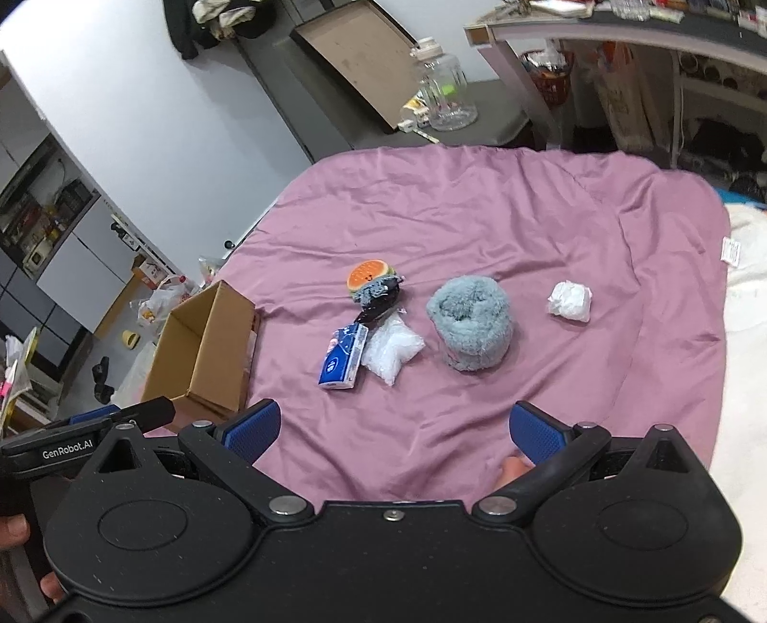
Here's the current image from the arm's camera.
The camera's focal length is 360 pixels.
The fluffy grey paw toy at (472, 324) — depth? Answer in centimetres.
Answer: 31.8
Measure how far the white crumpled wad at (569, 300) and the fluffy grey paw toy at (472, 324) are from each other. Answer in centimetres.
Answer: 10.4
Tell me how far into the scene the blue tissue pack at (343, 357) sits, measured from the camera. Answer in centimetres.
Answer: 37.9
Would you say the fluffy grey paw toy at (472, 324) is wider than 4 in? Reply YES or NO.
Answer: NO.
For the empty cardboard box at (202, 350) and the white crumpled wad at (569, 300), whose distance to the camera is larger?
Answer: empty cardboard box
